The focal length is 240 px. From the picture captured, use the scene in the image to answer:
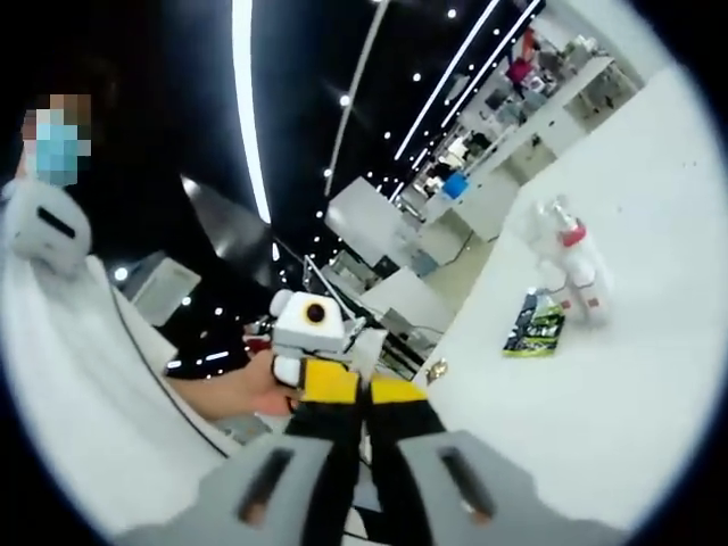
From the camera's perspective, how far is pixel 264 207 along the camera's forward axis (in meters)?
2.821

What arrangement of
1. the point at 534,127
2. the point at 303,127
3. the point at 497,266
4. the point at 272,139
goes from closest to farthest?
the point at 497,266
the point at 534,127
the point at 272,139
the point at 303,127

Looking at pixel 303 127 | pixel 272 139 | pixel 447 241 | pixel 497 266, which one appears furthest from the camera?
pixel 447 241

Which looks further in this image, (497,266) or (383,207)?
(383,207)

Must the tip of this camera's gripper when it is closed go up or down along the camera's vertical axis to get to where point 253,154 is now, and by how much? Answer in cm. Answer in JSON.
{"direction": "up", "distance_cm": 116.3}

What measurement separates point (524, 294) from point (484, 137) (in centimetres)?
551.5

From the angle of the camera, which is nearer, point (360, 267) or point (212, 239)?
point (212, 239)

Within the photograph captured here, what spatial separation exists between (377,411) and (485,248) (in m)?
3.170

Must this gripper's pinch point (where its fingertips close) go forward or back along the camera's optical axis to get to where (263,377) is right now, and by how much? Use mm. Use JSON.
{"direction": "forward", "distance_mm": 107}

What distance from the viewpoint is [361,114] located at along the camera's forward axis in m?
3.307

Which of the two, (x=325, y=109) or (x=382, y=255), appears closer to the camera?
(x=325, y=109)

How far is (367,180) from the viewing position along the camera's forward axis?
519.9cm

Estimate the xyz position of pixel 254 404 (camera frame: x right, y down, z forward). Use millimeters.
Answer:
(-143, 173, 246)

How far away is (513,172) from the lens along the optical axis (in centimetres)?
229.7

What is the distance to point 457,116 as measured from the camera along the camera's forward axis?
4.640m

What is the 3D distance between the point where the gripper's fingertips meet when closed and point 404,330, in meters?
2.127

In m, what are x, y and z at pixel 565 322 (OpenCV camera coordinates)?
(0.299, 0.079, 0.256)

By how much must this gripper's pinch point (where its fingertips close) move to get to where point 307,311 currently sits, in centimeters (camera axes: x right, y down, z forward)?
(-7.4, -1.1, 12.3)

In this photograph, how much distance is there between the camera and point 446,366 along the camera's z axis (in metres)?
0.471

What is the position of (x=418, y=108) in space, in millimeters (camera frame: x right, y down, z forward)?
(1148, -3558, 4290)

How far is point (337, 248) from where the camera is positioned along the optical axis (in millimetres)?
5382

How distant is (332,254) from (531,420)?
533.3 centimetres

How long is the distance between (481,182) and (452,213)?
4.540ft

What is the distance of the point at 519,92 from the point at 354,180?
404.9 centimetres

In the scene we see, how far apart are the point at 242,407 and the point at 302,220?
186.05 inches

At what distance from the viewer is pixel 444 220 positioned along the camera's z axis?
366.8 centimetres

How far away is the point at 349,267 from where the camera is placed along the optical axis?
5262 millimetres
